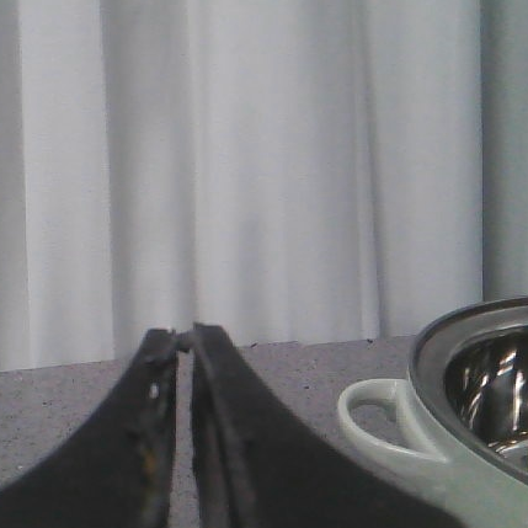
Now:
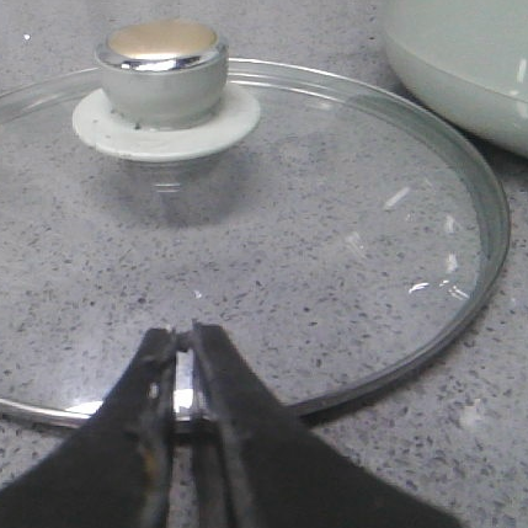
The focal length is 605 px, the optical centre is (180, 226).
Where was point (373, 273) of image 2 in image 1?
out of view
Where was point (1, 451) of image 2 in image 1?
out of view
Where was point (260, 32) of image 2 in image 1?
hidden
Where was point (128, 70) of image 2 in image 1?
out of view
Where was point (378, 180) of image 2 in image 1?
out of view
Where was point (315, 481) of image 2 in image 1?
on the gripper
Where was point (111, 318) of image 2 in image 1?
out of view
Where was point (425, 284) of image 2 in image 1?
out of view
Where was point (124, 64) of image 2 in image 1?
out of view
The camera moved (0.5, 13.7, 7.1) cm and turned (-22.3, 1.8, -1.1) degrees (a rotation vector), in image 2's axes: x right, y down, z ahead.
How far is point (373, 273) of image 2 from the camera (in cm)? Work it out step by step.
In image 1: out of view, so can't triangulate
Depth: about 20.2 cm
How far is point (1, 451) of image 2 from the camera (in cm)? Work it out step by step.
In image 1: out of view, so can't triangulate
Depth: about 15.3 cm
